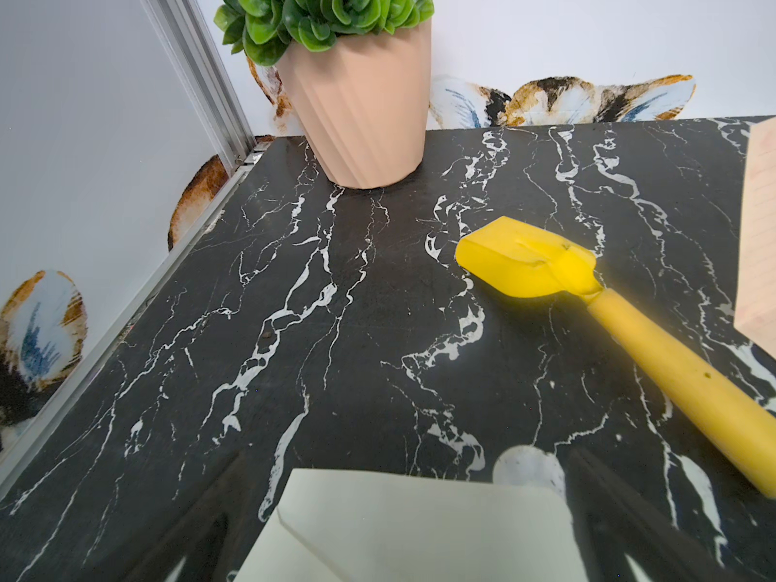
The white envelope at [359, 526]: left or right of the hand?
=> left
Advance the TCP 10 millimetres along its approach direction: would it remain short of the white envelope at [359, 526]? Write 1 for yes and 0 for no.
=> 1
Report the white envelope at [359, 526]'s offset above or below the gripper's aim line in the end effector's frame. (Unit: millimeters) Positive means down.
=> 69
